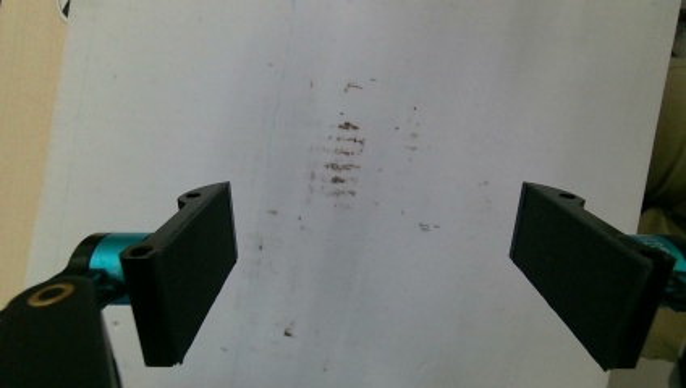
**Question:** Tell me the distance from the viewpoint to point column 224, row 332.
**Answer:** Depth: 0.302 m.

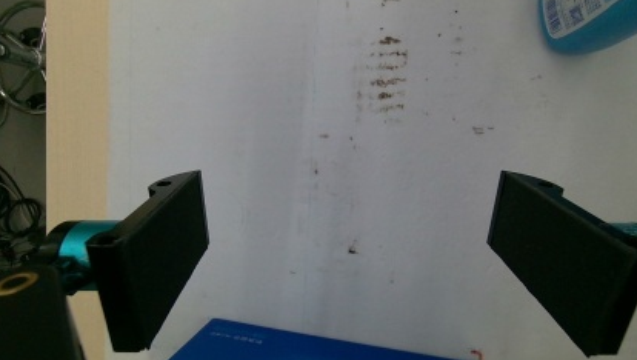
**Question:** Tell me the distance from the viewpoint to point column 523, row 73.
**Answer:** Depth: 0.261 m.

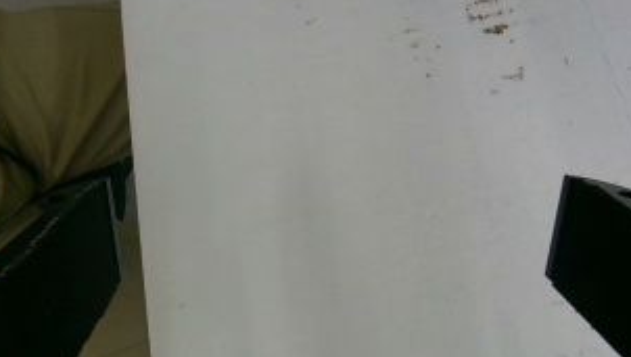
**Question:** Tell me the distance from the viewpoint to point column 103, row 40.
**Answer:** Depth: 0.413 m.

